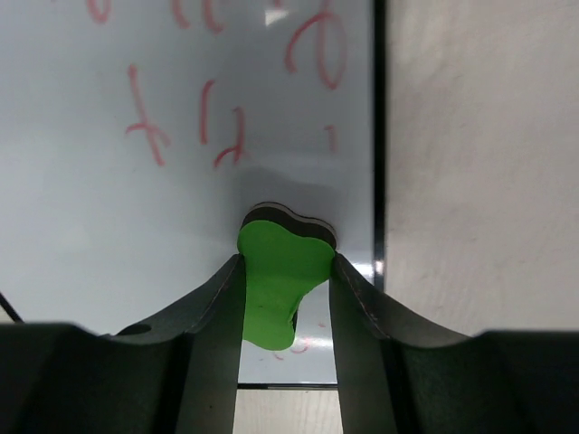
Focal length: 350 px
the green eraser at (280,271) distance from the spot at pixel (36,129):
114 mm.
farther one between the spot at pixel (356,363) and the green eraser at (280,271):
The green eraser at (280,271).
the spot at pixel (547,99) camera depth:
118 mm.
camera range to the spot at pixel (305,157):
137 mm.
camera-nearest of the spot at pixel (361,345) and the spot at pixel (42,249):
The spot at pixel (361,345).
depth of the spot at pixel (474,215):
145 mm.
